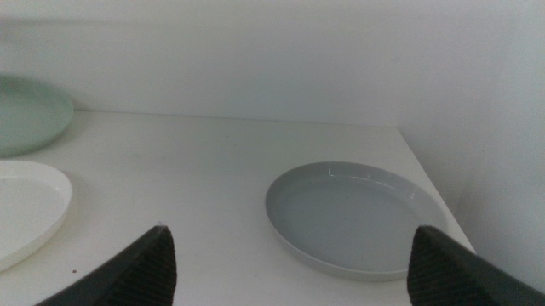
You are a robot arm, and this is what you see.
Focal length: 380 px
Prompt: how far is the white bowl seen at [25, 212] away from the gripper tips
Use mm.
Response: 367 millimetres

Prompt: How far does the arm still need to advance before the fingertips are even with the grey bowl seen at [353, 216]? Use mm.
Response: 264 millimetres

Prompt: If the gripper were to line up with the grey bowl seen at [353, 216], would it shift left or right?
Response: right

